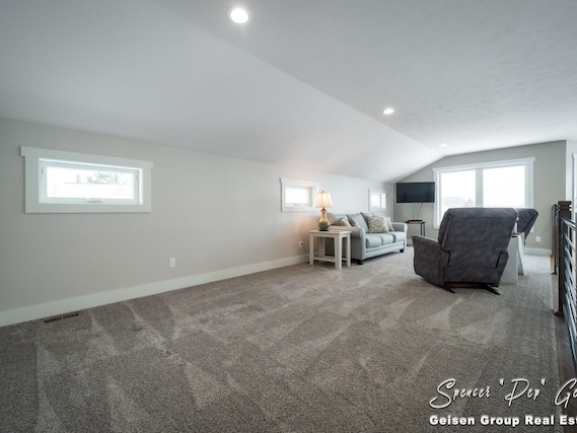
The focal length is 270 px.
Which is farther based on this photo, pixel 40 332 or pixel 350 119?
pixel 350 119

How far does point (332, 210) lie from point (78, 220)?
4.73 meters

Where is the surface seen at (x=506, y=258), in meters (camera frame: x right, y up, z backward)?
(2.65, -0.50, -3.31)

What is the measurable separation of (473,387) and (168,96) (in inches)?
135

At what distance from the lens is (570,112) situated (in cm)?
420

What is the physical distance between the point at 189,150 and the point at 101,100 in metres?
1.24

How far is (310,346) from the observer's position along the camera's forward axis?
2.01 metres

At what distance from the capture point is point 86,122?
2756mm

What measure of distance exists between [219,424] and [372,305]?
199 cm

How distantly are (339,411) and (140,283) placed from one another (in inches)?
110

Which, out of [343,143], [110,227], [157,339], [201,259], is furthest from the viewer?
[343,143]

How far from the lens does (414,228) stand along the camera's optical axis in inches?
315

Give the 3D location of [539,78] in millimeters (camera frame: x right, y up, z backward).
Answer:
(2868, 1573, -3114)

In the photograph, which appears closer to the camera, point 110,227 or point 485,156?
point 110,227

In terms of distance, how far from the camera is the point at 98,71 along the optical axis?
2.29 meters

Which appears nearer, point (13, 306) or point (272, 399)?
point (272, 399)

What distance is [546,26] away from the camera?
2.22m

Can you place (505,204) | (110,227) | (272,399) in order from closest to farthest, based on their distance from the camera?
1. (272,399)
2. (110,227)
3. (505,204)

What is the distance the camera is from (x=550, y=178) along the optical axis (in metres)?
5.97

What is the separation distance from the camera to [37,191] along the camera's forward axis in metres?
2.60

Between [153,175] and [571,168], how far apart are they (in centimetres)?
824

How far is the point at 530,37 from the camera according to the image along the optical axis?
234 centimetres

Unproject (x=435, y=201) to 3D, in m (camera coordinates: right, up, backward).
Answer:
(4.09, 0.42, -7.55)
